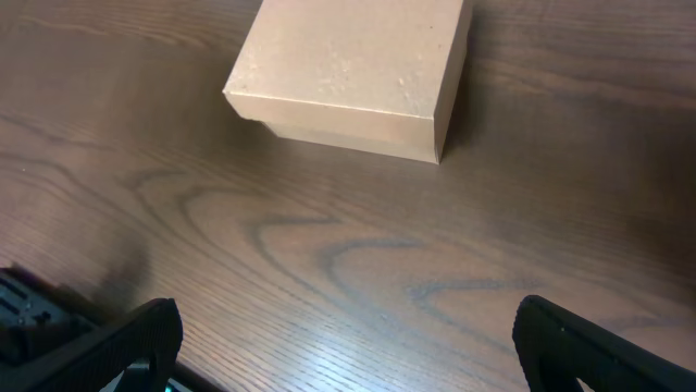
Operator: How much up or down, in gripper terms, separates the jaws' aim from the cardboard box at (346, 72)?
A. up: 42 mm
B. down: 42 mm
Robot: A
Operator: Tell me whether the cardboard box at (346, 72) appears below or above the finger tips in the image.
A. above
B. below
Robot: A
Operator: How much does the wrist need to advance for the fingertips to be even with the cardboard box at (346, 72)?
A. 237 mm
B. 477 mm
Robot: A
